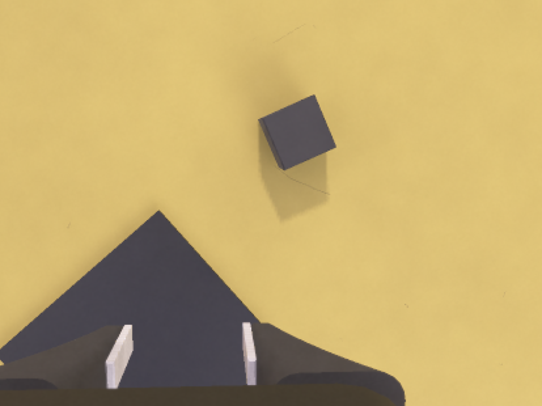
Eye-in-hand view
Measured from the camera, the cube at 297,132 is 20.7 cm away.
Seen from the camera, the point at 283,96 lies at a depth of 22.7 cm.
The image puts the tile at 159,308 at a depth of 23.2 cm.
